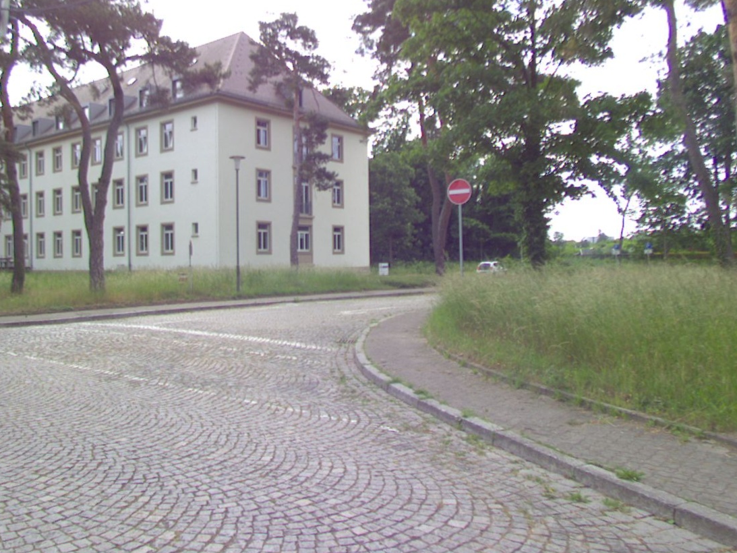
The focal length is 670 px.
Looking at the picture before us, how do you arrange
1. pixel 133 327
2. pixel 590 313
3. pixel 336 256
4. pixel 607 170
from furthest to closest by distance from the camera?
pixel 336 256 → pixel 607 170 → pixel 133 327 → pixel 590 313

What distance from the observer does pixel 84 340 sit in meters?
12.8

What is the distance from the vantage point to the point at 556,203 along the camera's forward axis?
19.0 meters

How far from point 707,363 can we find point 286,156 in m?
42.4

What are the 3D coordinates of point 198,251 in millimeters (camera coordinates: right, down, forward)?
(-11237, -1564, 43362)

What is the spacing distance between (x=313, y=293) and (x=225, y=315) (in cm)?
1072

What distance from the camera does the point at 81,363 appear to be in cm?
999

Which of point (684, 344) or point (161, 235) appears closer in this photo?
point (684, 344)

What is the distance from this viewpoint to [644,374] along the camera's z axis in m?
7.20

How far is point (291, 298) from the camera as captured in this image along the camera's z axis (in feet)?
87.8

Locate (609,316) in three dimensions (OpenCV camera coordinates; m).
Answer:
(2.78, 0.44, 8.25)

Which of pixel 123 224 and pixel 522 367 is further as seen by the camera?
pixel 123 224

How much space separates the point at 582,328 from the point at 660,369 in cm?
111

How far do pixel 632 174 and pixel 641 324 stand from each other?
1493 cm

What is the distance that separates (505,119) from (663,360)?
1104 centimetres

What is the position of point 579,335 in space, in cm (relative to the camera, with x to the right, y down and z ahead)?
(245, 66, 830)

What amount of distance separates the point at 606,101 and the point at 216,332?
35.7ft

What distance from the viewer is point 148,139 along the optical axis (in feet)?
152

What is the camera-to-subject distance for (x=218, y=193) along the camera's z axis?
138ft

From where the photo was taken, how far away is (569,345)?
826 cm

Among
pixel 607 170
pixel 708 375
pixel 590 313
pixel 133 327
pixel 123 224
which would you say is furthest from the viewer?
pixel 123 224

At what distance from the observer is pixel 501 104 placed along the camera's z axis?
700 inches

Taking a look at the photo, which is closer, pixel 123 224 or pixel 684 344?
pixel 684 344
